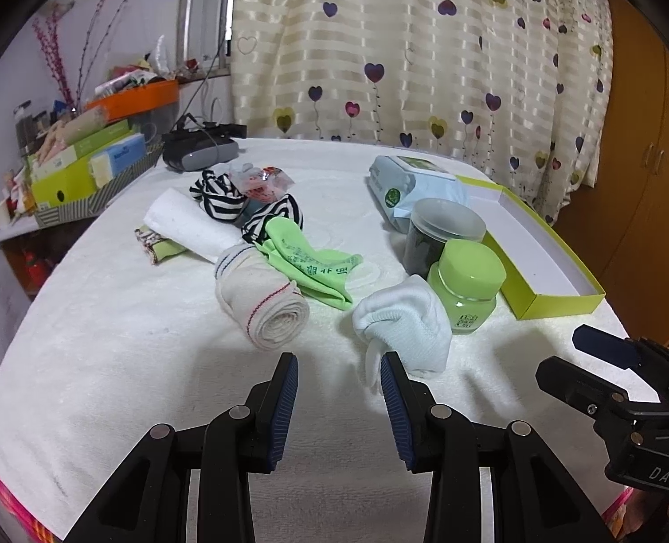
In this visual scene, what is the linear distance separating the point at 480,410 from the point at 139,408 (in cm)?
22.6

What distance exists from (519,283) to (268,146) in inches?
21.13

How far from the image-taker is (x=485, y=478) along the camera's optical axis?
0.362 ft

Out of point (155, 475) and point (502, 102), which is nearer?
point (155, 475)

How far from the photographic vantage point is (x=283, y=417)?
0.08 meters

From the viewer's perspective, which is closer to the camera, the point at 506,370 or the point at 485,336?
the point at 506,370

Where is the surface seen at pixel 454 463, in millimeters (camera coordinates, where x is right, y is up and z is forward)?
(31, -49, 52)

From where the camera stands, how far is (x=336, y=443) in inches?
5.13

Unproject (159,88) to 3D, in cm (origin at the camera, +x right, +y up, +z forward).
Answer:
(-47.8, 51.4, 50.8)

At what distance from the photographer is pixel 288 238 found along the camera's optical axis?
229mm

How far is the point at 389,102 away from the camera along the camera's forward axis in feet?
2.22

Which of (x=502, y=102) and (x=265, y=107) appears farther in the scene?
(x=502, y=102)

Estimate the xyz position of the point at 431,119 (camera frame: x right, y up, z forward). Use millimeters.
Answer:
(302, 485, 729)

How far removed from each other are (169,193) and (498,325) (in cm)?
32.2

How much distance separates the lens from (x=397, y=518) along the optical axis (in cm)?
9.6

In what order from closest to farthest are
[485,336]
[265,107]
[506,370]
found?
[506,370], [485,336], [265,107]

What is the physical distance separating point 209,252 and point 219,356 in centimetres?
10.0

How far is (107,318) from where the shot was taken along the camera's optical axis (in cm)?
17.5

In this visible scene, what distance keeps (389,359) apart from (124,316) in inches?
8.46

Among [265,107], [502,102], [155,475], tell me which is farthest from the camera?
[502,102]

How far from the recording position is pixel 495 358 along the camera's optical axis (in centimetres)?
17.9

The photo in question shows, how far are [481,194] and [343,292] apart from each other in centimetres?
36.6

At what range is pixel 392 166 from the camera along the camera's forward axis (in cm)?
31.8
